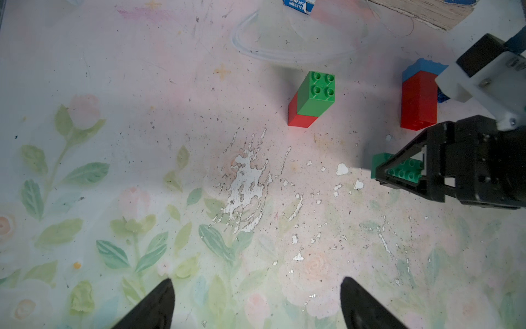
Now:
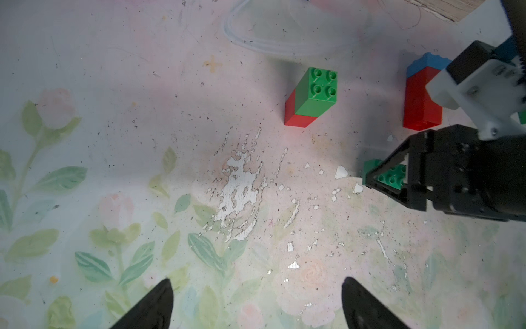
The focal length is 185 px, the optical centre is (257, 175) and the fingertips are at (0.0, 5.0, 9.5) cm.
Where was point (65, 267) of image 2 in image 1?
[87, 254]
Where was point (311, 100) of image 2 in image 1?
[311, 100]
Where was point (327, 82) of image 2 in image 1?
[326, 84]
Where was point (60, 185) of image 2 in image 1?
[85, 179]
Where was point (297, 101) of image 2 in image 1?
[299, 102]
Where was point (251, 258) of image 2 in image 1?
[257, 249]
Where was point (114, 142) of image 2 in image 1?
[134, 141]
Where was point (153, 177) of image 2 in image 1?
[168, 172]
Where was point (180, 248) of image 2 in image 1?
[192, 238]
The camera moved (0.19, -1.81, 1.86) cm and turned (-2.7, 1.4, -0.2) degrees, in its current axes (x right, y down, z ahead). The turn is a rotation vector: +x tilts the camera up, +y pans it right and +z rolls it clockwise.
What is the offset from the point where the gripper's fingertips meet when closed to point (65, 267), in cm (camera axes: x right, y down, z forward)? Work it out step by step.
In image 1: (87, 254)
Lens distortion: small
Without the rotation = (87, 254) rotated by (2.7, -1.4, 0.2) degrees = (82, 245)
Disparity in y = 245 − 267 = -22 px
Pixels from centre = 245 − 175 = 70 px
Depth = (focal length × move down − pixels from centre × move ahead) ÷ disparity = (185 × (-1.81) − 70 × 1.86) ÷ (-22) = (-334.85 − 130.2) ÷ (-22) = -465.05 ÷ (-22) = 21.1 cm
Right of the camera ≈ -22.0 cm
Down from the camera ≈ 9.8 cm
Offset = (right, down, depth) − fingertips = (-22.0, 9.8, 21.1) − (0.0, 5.0, 9.5) = (-22.0, 4.8, 11.6) cm
Between the fingers? no
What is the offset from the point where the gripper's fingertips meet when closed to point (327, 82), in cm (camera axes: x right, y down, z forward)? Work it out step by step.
In image 1: (326, 84)
Lens distortion: small
Without the rotation = (326, 84) rotated by (2.7, -1.4, 0.2) degrees = (323, 74)
Disparity in y = 74 − 82 = -8 px, too small to triangulate
Depth ≈ 19.1 cm
Right of the camera ≈ 7.3 cm
Down from the camera ≈ -9.0 cm
Offset = (right, down, depth) − fingertips = (7.3, -9.0, 19.1) − (0.0, 5.0, 9.5) = (7.3, -14.0, 9.6) cm
Between the fingers? no
